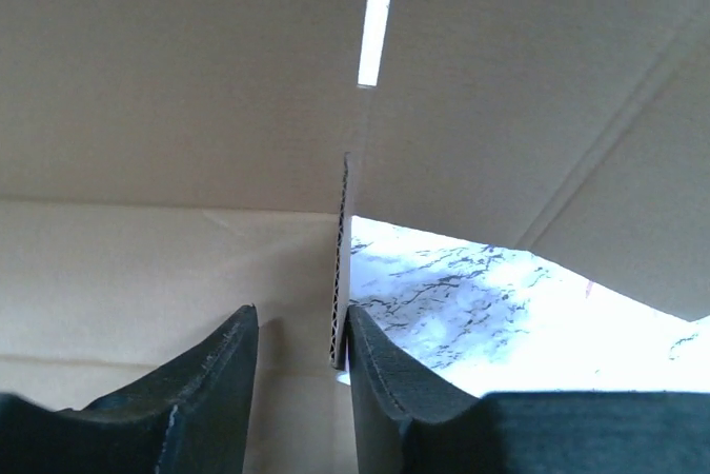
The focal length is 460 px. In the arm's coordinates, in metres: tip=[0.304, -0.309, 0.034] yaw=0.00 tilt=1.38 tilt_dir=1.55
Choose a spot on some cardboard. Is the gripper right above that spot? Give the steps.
Cardboard: pixel (113, 137)
Going straight down, the gripper lands at: (298, 331)
Offset right in the image ≈ -0.062 m
Offset up in the image ≈ 0.048 m
Image right, in the arm's axes = (cos(yaw), sin(yaw)) = (cos(0.00), sin(0.00)) = (1.000, 0.000)
Image up, in the arm's axes = (-sin(yaw), cos(yaw)) = (0.000, 1.000)
Move = offset right · image right + offset up · image up = -0.062 · (1.000, 0.000) + 0.048 · (0.000, 1.000) = (-0.062, 0.048) m
New position = tip + move = (0.304, -0.309) + (-0.062, 0.048) = (0.242, -0.261) m
Length of the move = √((-0.062)² + 0.048²) = 0.078 m
Lined up (within 0.02 m)? 0.078 ≥ 0.02, so no
